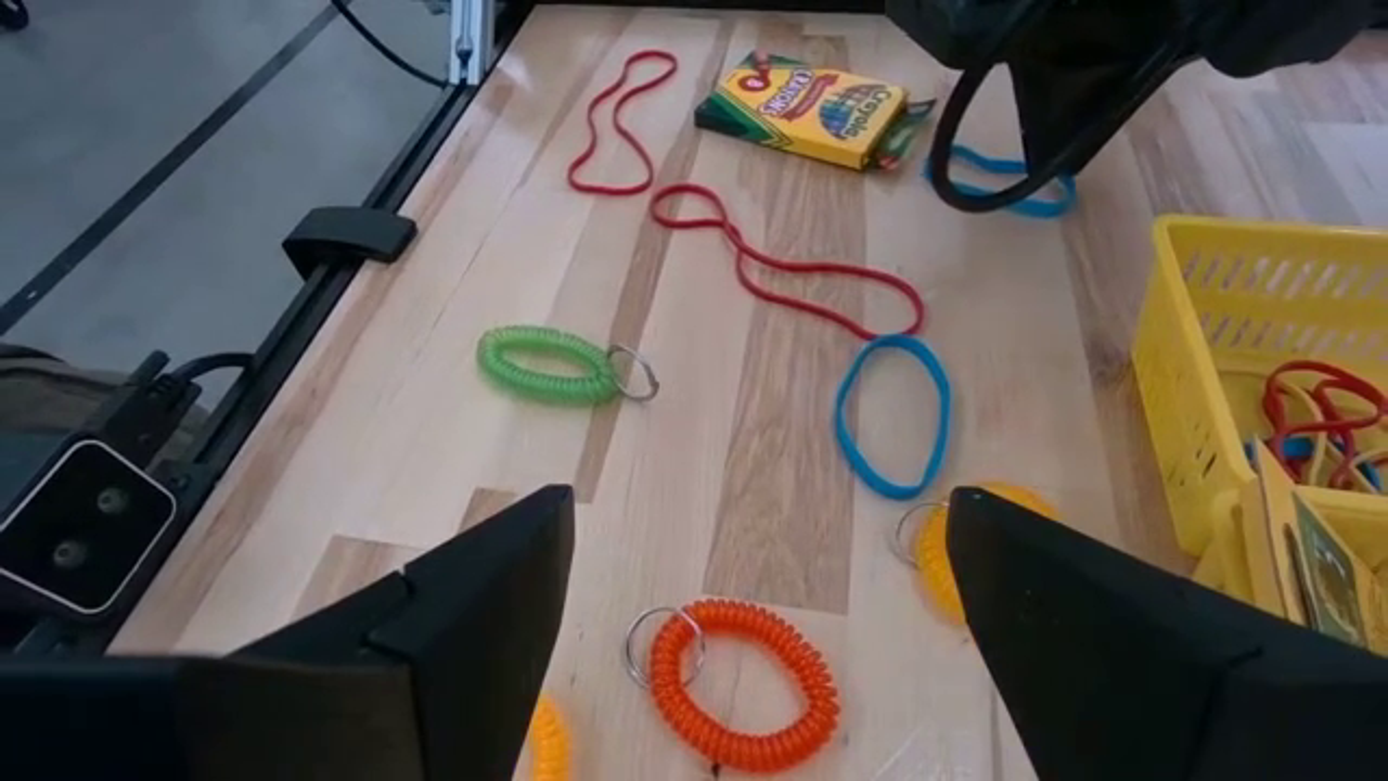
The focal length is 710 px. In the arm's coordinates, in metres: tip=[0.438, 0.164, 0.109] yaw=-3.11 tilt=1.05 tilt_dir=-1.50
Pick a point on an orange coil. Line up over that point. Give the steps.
Orange coil: at (721, 738)
Spot straight below the gripper: (755, 725)
Offset right in the image ≈ -0.010 m
Offset up in the image ≈ -0.005 m
Image right, in the arm's axes = (cos(yaw), sin(yaw)) = (cos(-3.11), sin(-3.11)) = (-1.000, -0.032)
Image up, in the arm's axes = (-sin(yaw), cos(yaw)) = (0.032, -1.000)
Move = offset right * image right + offset up * image up = -0.010 * (-1.000, -0.032) + (-0.005) * (0.032, -1.000) = (0.010, 0.005) m
Goal = tip + move = (0.438, 0.164) + (0.010, 0.005) = (0.448, 0.169) m
Length of the move = sqrt(0.010^2 + 0.005^2) = 0.011 m
Lined up to begin with (within 0.02 m)? 0.011 < 0.02, so yes
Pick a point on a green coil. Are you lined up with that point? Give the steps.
Green coil: at (556, 389)
Spot straight below the gripper: (755, 725)
Offset right in the image ≈ -0.072 m
Offset up in the image ≈ 0.120 m
Image right, in the arm's axes = (cos(yaw), sin(yaw)) = (cos(-3.11), sin(-3.11)) = (-1.000, -0.032)
Image up, in the arm's axes = (-sin(yaw), cos(yaw)) = (0.032, -1.000)
Move = offset right * image right + offset up * image up = -0.072 * (-1.000, -0.032) + 0.120 * (0.032, -1.000) = (0.076, -0.118) m
Goal = tip + move = (0.438, 0.164) + (0.076, -0.118) = (0.514, 0.046) m
Length of the move = sqrt(0.076^2 + (-0.118)^2) = 0.140 m
Lined up (within 0.02 m)? 0.140 >= 0.02, so no
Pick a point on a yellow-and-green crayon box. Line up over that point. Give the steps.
Yellow-and-green crayon box: at (831, 116)
Spot straight below the gripper: (755, 725)
Offset right in the image ≈ 0.052 m
Offset up in the image ≈ 0.287 m
Image right, in the arm's axes = (cos(yaw), sin(yaw)) = (cos(-3.11), sin(-3.11)) = (-1.000, -0.032)
Image up, in the arm's axes = (-sin(yaw), cos(yaw)) = (0.032, -1.000)
Move = offset right * image right + offset up * image up = 0.052 * (-1.000, -0.032) + 0.287 * (0.032, -1.000) = (-0.043, -0.289) m
Goal = tip + move = (0.438, 0.164) + (-0.043, -0.289) = (0.395, -0.125) m
Length of the move = sqrt((-0.043)^2 + (-0.289)^2) = 0.292 m
Lined up to begin with (within 0.02 m)? 0.292 >= 0.02, so no
